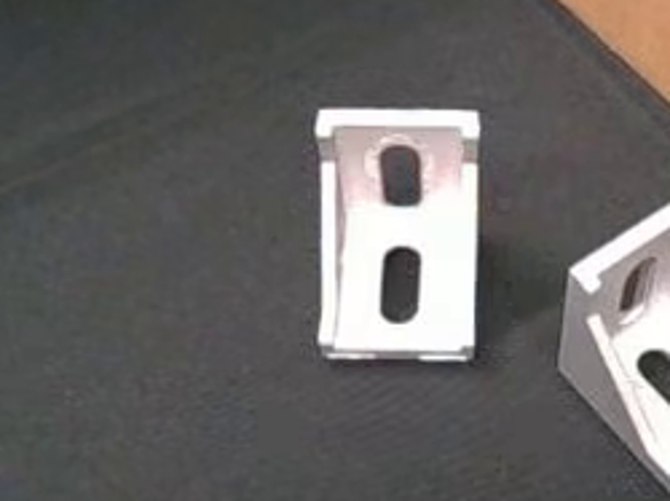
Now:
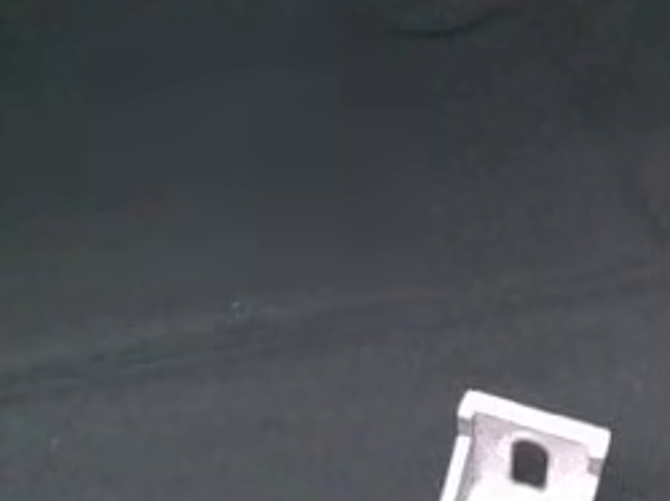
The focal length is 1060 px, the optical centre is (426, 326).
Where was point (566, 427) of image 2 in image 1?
[432, 116]
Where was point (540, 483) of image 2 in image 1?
[415, 197]
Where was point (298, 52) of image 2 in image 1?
out of view
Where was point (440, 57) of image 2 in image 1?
out of view
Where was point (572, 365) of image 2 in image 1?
[407, 91]
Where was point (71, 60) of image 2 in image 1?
out of view
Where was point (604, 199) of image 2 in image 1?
out of view
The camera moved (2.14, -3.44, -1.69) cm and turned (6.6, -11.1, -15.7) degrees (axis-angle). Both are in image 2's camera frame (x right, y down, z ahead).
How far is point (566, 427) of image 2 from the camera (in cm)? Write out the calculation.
In image 1: (432, 116)
Lens distortion: small
Without the rotation = (432, 116) rotated by (-6.6, 11.1, 15.7) degrees = (677, 274)
Shift in y = 274 - 427 = -153 px
Pixels from centre = 274 - 326 = -52 px
Depth = (focal length * move down - pixels from centre * move ahead) / shift = (1060 * (-3.44) - (-52) * (-1.69)) / (-153) = (-3646.4 - 87.88) / (-153) = -3734.28 / (-153) = 24.4 cm
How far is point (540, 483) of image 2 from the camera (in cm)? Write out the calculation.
In image 1: (415, 197)
Lens distortion: small
Without the rotation = (415, 197) rotated by (-6.6, 11.1, 15.7) degrees = (639, 347)
Shift in y = 347 - 483 = -136 px
Pixels from centre = 347 - 326 = 21 px
Depth = (focal length * move down - pixels from centre * move ahead) / shift = (1060 * (-3.44) - 21 * (-1.69)) / (-136) = (-3646.4 - (-35.49)) / (-136) = -3610.91 / (-136) = 26.6 cm
